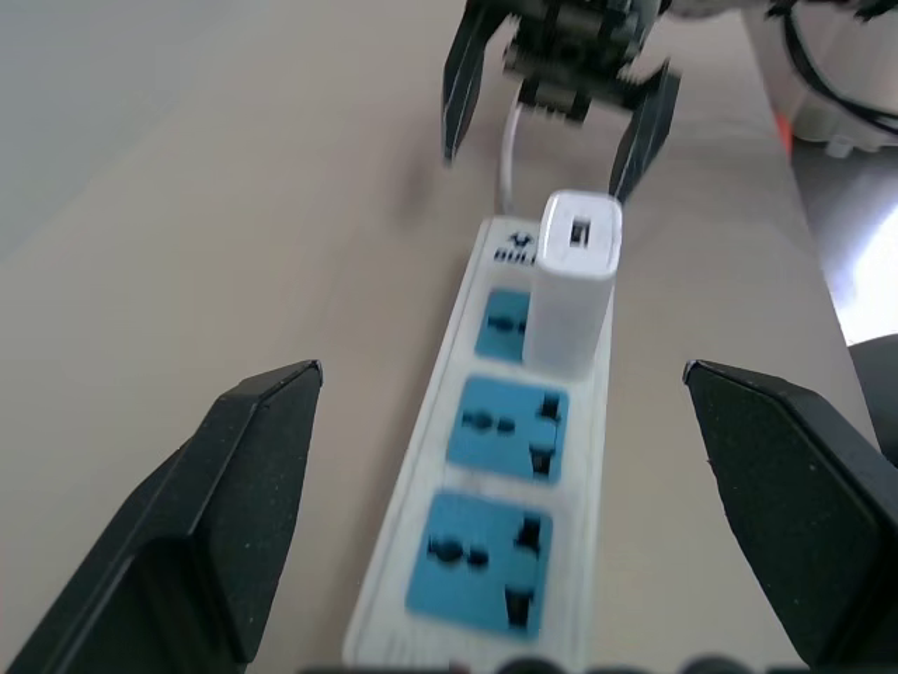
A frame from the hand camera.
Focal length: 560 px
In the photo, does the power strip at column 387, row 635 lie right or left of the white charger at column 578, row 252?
left
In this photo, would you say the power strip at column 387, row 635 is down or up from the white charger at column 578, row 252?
down
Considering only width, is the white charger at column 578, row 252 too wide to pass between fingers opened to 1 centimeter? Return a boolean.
True
